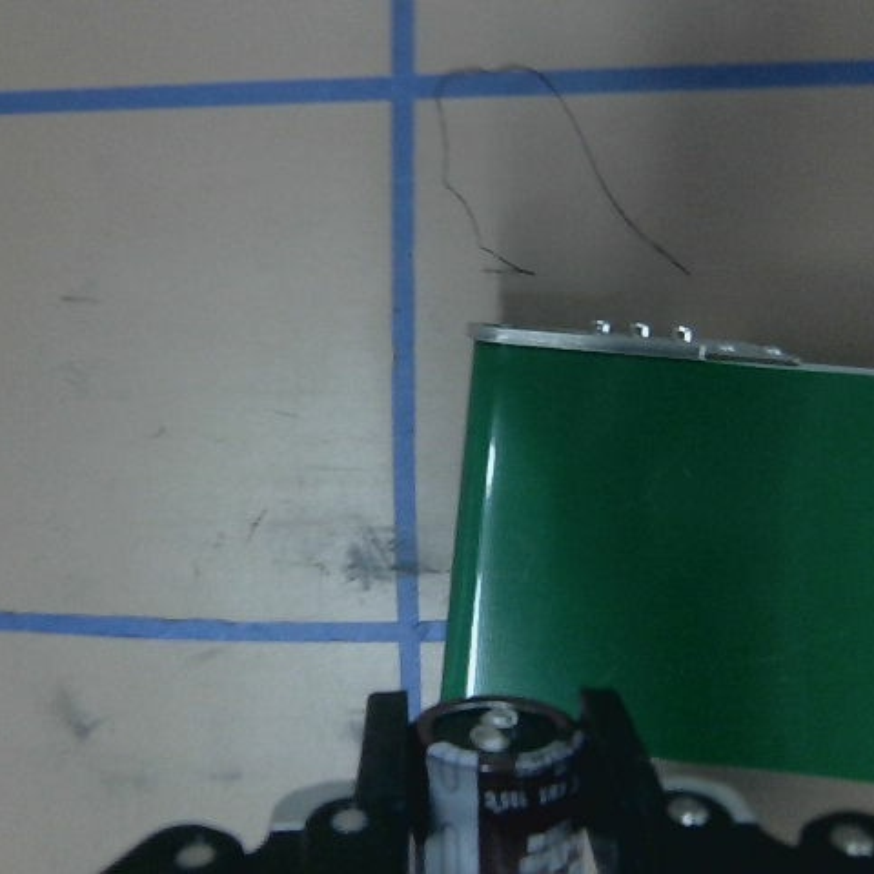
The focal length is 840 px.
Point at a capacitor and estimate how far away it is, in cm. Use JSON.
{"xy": [499, 754], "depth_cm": 13.9}
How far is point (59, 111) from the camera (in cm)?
36.7
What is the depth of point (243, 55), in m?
0.357
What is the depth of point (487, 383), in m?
0.299
